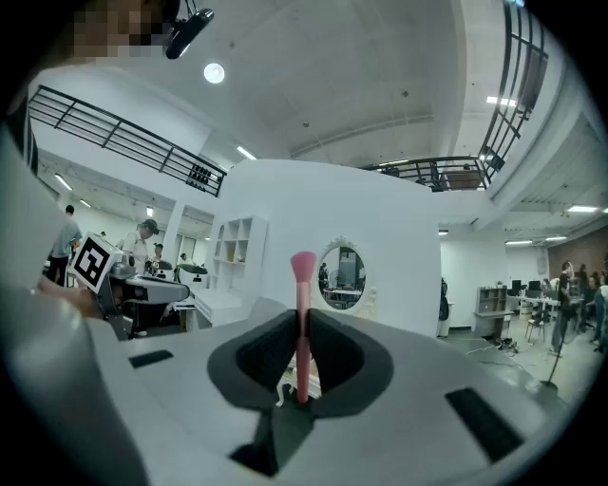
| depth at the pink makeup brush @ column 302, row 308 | 11.0 cm |
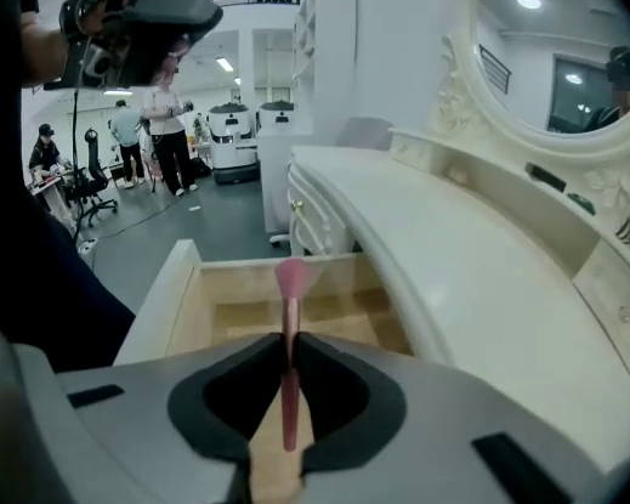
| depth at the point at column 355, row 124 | 93.2 cm |
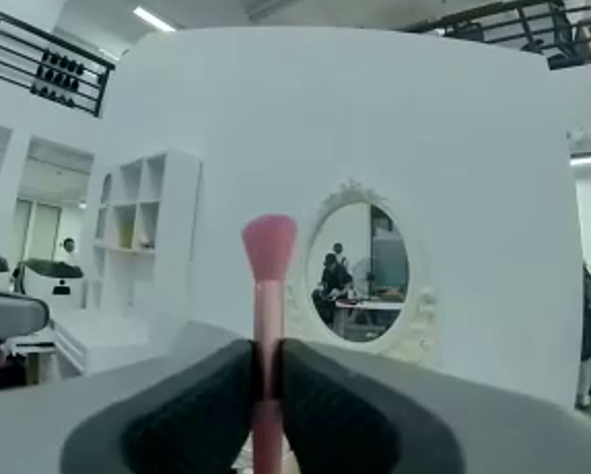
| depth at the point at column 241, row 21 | 521.7 cm |
